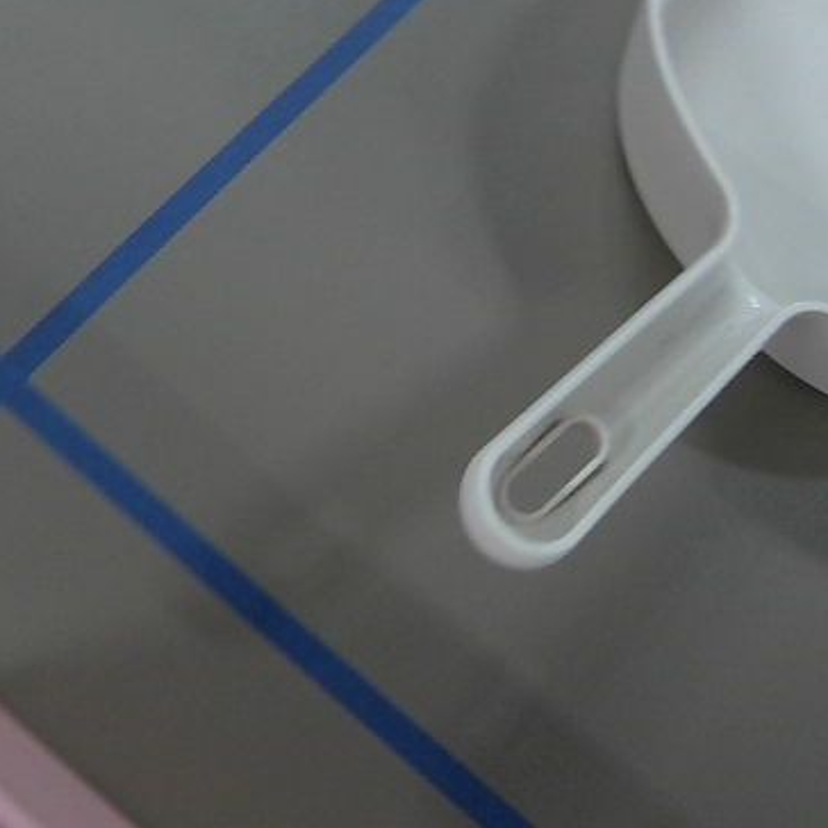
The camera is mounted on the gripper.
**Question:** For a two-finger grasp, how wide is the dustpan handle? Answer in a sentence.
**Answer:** My estimate is 3.3 centimetres.

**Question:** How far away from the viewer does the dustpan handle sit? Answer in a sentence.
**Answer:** It's 31.3 centimetres away.

